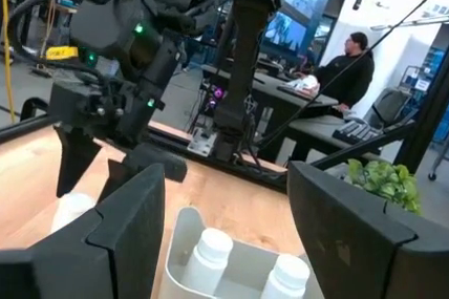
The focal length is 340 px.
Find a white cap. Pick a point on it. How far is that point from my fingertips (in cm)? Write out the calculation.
Where the fingertips would meet: pixel (224, 172), depth: about 11.0 cm
White cap: pixel (214, 246), depth: about 36.2 cm
Ahead = object depth - fingertip depth = 36.2 - 11.0 = 25.2 cm
Right of the fingertips: about 1.3 cm
Down from the fingertips: about 12.2 cm
Total distance = sqrt(ahead^2 + right^2 + down^2) = sqrt(25.2^2 + 1.3^2 + 12.2^2) = 28.0 cm
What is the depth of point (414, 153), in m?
0.672
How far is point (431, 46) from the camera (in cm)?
414.5
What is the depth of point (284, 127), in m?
1.171
